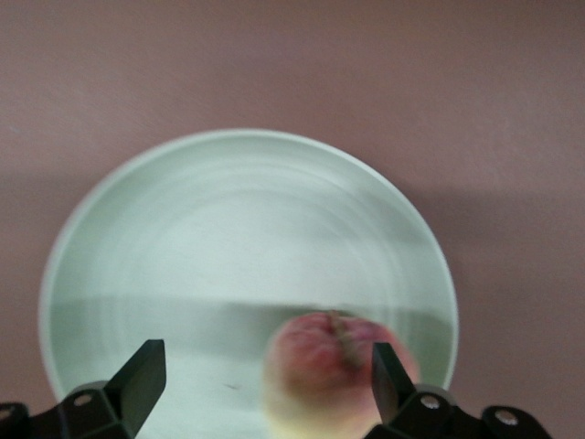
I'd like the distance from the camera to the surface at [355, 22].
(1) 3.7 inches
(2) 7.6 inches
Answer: 2
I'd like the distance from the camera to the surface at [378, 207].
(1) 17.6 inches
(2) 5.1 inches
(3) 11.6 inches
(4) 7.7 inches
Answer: 4
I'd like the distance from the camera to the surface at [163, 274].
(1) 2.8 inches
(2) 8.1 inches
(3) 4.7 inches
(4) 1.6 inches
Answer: 2
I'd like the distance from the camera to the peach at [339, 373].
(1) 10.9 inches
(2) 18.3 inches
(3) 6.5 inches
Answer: 3
